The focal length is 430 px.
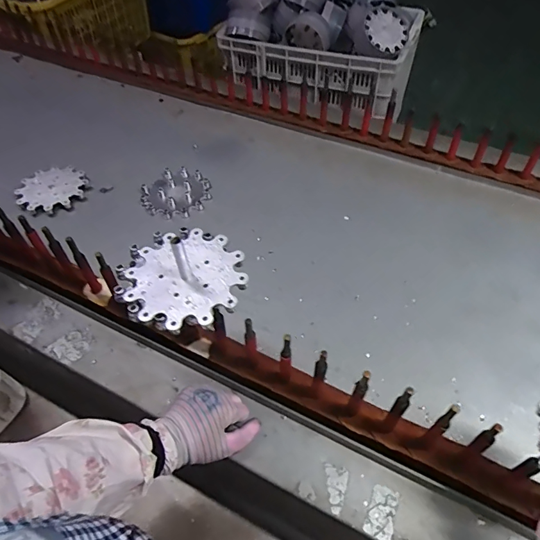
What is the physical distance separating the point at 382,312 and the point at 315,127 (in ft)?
1.802

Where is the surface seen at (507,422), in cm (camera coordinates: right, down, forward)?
(32.9, 21.2, 59.5)

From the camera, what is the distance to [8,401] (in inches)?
31.90

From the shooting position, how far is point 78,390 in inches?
35.51

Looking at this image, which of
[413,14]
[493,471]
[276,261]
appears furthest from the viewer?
[413,14]

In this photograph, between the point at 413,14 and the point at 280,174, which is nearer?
the point at 280,174

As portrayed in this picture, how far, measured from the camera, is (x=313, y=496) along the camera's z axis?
1.813 feet

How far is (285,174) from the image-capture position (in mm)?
1010

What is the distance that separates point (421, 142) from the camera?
3.332ft

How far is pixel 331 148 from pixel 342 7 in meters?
1.027

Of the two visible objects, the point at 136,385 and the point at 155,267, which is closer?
the point at 155,267

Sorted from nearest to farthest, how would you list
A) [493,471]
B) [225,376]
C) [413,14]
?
[493,471] < [225,376] < [413,14]

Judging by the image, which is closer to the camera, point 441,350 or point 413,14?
point 441,350

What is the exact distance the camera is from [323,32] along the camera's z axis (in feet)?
4.880

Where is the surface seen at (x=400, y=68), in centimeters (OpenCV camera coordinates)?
(44.2, -68.4, 145.5)

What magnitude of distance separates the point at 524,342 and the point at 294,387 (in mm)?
373

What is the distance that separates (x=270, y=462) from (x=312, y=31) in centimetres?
146.1

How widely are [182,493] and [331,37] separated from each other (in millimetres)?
1462

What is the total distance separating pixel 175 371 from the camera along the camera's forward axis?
2.220ft

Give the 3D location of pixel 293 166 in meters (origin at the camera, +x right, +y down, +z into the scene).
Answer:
(0.056, -0.246, 1.019)

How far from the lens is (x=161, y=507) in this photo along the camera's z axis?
0.717m

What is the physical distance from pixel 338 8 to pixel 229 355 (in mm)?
1619

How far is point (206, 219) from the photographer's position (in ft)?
3.047
